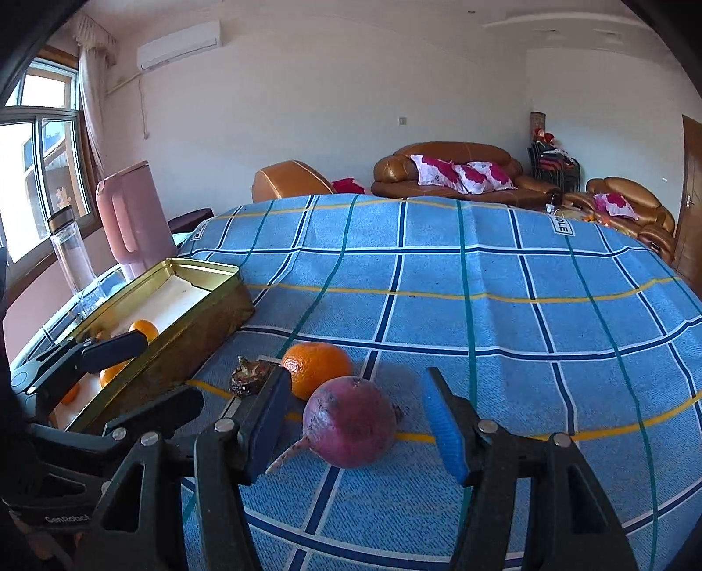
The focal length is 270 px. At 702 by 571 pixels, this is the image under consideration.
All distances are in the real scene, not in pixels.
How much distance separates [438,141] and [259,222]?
9.361 ft

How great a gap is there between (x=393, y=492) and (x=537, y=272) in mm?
273

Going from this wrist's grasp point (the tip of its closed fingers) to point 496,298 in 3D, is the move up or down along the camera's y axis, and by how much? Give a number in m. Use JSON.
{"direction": "up", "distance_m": 0.041}

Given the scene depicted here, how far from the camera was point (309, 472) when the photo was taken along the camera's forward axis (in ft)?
0.444

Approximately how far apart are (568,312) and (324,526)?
27.7 cm

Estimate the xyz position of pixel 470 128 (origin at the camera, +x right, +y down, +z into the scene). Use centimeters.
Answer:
(144.1, -215.2, 260.1)

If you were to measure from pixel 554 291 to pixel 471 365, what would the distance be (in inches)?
5.97

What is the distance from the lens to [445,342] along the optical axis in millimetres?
213

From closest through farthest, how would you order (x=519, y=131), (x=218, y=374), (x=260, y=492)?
1. (x=260, y=492)
2. (x=218, y=374)
3. (x=519, y=131)

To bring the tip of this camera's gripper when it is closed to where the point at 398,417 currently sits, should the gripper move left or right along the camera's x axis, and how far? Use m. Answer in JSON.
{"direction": "right", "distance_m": 0.028}

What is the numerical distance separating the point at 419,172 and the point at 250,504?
252.3 cm

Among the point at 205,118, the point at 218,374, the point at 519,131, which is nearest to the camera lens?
the point at 218,374

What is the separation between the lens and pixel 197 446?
60 millimetres

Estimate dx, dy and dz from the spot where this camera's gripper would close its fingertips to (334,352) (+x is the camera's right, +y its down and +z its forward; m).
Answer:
(-0.014, -0.004, 0.042)

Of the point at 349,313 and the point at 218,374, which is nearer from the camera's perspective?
the point at 218,374

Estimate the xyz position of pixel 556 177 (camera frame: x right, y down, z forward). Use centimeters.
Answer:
(262.5, -162.6, 248.5)

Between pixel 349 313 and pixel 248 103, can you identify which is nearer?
pixel 349 313

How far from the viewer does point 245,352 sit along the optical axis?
0.747 feet

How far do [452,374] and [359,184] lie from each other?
270.6cm

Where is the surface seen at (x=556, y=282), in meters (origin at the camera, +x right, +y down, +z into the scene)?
(0.230, -0.022, 0.242)

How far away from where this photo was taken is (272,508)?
0.115 metres

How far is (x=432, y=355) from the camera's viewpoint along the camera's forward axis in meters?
0.203

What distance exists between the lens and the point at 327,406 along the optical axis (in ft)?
0.407

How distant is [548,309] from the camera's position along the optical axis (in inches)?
8.75

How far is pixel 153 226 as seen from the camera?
1.310 feet

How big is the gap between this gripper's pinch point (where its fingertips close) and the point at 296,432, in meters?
0.070

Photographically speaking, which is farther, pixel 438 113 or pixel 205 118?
pixel 438 113
